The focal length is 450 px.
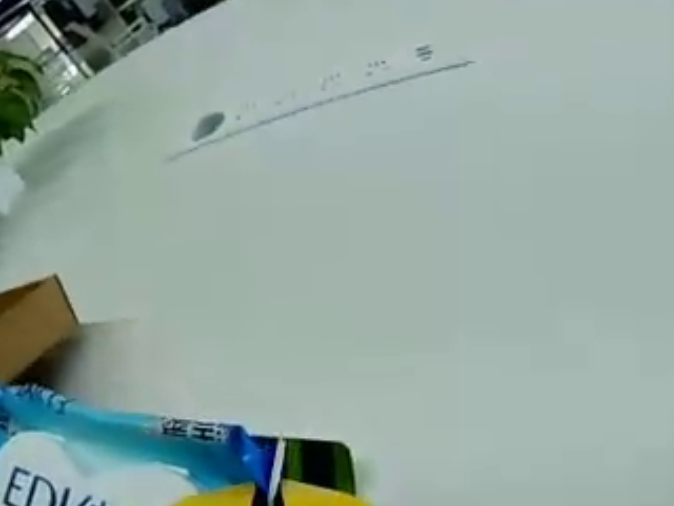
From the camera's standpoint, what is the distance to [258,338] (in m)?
0.218

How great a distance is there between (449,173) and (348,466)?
0.163 metres

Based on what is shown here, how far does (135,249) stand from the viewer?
1.041 feet

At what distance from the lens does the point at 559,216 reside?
0.645 ft

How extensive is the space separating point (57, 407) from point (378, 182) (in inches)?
8.03

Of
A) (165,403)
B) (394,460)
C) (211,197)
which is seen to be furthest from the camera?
(211,197)

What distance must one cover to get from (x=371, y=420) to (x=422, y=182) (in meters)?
0.135

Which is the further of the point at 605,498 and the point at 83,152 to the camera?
the point at 83,152

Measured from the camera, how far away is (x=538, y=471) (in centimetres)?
13.2

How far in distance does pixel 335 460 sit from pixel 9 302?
11.20 inches

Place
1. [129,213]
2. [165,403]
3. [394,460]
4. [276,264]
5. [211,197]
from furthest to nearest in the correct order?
[129,213], [211,197], [276,264], [165,403], [394,460]

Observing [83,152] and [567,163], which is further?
[83,152]

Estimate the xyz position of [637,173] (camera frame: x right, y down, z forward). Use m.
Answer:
(0.159, -0.044, 0.192)

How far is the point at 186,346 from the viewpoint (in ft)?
0.763

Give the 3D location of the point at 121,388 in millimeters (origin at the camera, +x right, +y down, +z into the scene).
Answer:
(-125, 79, 230)

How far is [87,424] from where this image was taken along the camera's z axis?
129mm

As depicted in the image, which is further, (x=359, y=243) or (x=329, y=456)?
(x=359, y=243)

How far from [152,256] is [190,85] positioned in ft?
1.012

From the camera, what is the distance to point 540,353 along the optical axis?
0.527 ft

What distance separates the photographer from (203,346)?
0.228 m

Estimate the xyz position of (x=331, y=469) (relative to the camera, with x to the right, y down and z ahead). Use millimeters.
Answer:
(0, 80, 153)

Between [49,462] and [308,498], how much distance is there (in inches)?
3.95

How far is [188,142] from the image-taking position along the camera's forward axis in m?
0.401
